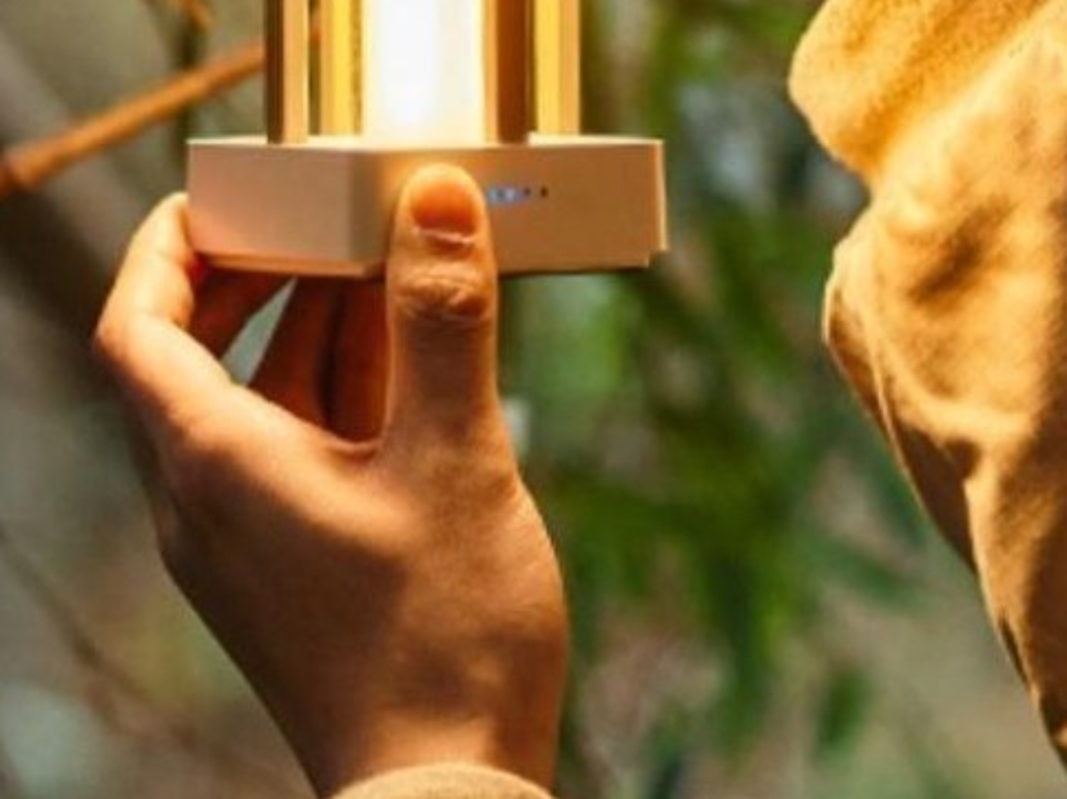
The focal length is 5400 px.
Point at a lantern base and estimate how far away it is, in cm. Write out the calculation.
Location: (366, 189)
Edge pixels: (189, 202), (663, 202)
Apparent size = 663 - 189 = 474 px
True size ≈ 9.6 cm
Depth = focal length * true size / apparent size = 5400 * 9.6 / 474 = 109.4 cm
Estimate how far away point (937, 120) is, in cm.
120.7
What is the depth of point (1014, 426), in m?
1.172
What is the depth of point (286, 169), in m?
1.086
